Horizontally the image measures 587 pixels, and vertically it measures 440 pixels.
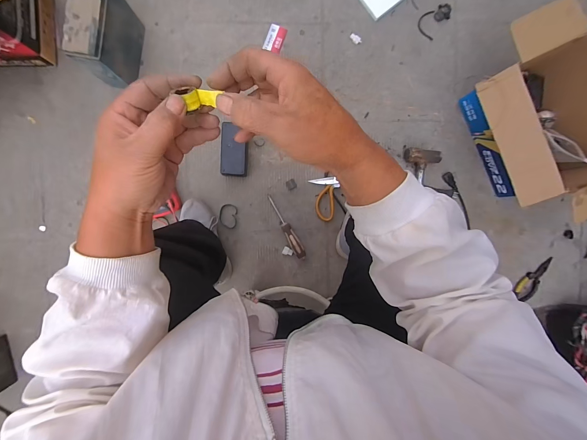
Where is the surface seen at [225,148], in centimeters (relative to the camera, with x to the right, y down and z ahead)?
(-18.7, -19.7, 74.3)

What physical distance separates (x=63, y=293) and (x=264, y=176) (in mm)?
602

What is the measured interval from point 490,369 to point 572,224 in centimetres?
99.3

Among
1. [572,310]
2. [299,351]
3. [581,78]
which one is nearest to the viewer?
[299,351]

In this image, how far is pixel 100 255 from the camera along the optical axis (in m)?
0.23

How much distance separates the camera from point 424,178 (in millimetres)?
805

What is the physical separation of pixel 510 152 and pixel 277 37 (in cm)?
67.7

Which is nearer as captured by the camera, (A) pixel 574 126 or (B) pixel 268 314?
(B) pixel 268 314

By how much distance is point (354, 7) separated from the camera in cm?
78.3

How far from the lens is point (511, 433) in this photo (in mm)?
156

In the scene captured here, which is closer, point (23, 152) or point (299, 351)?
point (299, 351)

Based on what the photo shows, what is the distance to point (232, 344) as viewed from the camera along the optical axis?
0.28 m

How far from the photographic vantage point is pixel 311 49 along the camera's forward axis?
0.79 m

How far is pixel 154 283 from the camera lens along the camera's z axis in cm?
27.2

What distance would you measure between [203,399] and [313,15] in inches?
36.79

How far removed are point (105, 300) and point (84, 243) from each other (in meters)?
0.05

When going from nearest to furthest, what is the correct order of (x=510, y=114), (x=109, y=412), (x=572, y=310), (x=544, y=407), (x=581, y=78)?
(x=544, y=407) → (x=109, y=412) → (x=510, y=114) → (x=581, y=78) → (x=572, y=310)

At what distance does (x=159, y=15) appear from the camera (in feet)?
2.49

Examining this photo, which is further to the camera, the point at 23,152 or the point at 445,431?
the point at 23,152

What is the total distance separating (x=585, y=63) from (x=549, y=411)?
94.2cm

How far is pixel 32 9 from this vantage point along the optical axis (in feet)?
2.20

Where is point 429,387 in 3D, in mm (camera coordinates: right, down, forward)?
(101, 125, 202)

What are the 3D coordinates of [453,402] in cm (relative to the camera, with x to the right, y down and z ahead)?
(10.9, 12.4, 18.4)
